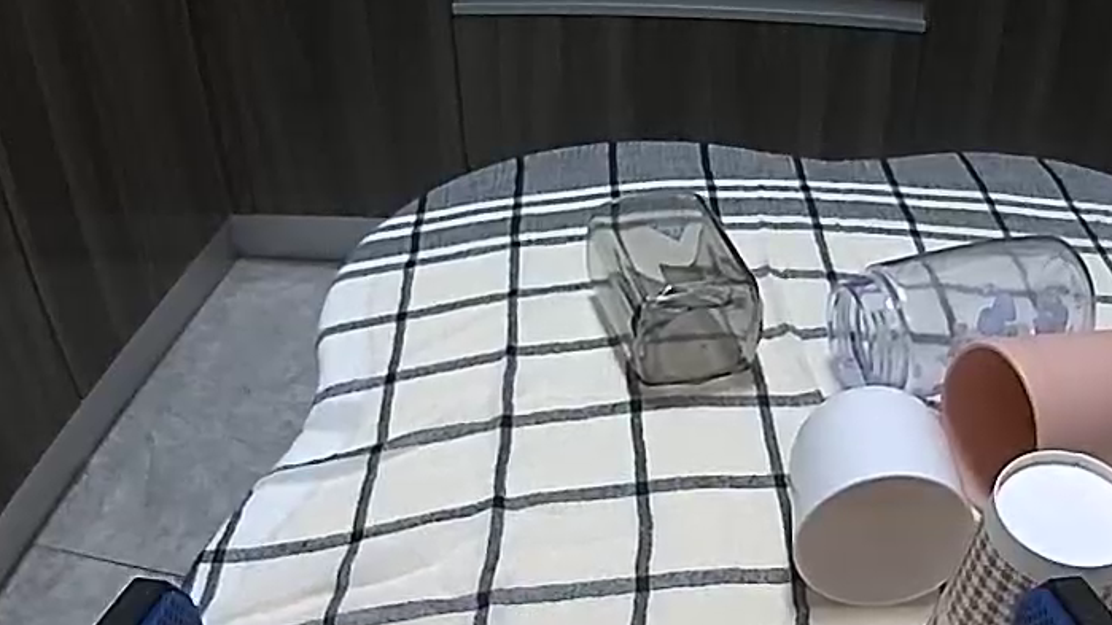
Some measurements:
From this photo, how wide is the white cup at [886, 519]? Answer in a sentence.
To grasp the white cup at [886, 519], the gripper must open about 0.060 m.

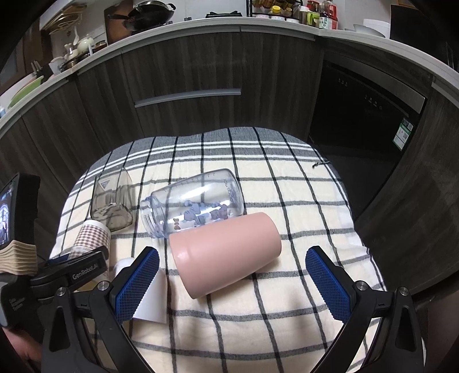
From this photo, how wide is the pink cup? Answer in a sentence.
To grasp the pink cup, the gripper must open about 0.062 m.

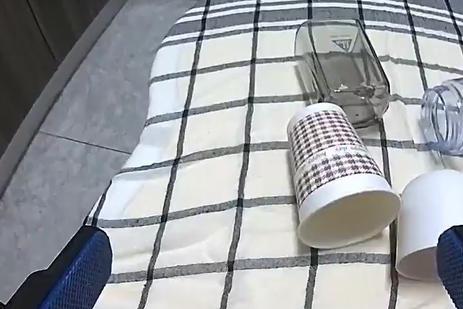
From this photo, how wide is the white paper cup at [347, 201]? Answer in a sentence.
To grasp the white paper cup at [347, 201], the gripper must open about 0.058 m.

